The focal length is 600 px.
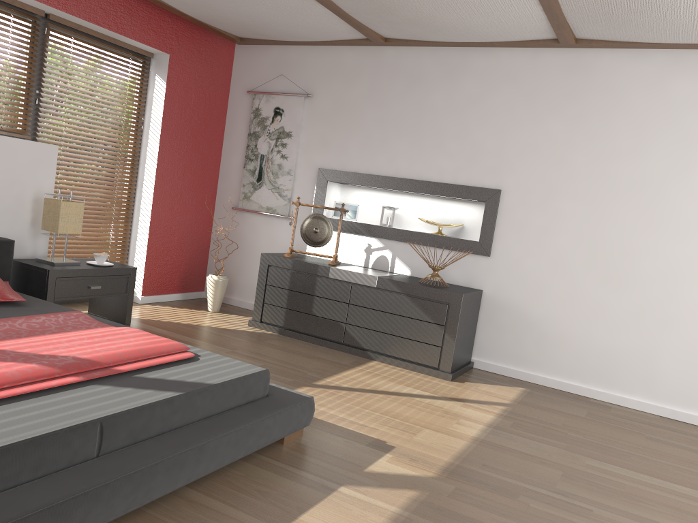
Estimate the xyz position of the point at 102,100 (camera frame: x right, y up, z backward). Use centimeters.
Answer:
(-192, 126, -471)

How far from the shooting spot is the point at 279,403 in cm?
264

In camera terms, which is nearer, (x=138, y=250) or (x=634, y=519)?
(x=634, y=519)

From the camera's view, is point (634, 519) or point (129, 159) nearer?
point (634, 519)

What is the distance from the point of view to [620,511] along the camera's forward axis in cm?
250

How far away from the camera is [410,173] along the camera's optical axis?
487 centimetres

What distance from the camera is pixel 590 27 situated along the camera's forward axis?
367cm

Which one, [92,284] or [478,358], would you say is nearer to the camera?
[92,284]

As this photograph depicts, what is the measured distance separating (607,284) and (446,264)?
1109 millimetres

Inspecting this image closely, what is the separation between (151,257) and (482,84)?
307cm

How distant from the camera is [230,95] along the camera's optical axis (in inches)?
225

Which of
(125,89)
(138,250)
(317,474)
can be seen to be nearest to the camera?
(317,474)

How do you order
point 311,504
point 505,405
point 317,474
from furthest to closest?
point 505,405, point 317,474, point 311,504

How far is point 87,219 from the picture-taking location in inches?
189

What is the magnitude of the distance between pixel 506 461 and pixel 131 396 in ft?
5.71

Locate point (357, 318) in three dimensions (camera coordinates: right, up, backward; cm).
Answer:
(6, -42, -448)

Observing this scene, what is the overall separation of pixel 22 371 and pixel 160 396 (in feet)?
1.53

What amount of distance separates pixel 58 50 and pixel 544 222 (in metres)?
3.74

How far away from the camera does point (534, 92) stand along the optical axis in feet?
14.5

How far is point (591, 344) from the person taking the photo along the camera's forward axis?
4259 millimetres

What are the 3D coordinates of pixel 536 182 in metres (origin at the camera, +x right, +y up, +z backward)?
(1.37, 0.58, -4.42)

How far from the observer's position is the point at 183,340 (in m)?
4.19

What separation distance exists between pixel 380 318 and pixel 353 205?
1274 mm
